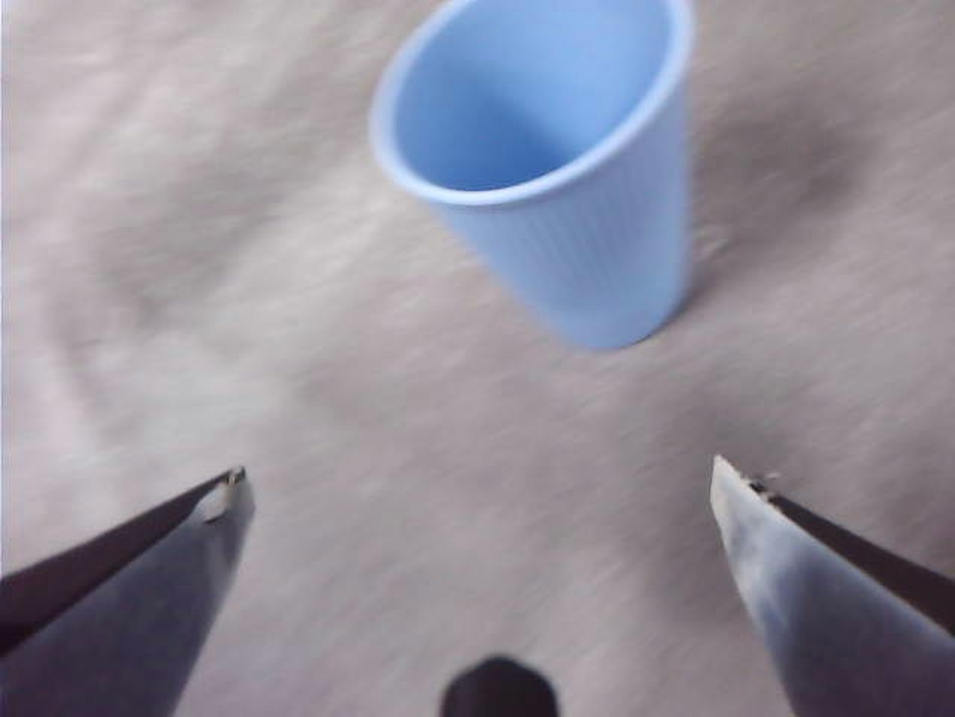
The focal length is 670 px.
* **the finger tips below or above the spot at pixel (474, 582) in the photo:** above
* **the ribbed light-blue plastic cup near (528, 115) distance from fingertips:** 5.3 inches
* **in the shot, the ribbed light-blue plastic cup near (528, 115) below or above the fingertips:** above
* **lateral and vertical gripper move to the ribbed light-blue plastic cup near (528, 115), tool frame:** right: 0.5 inches and up: 2.6 inches
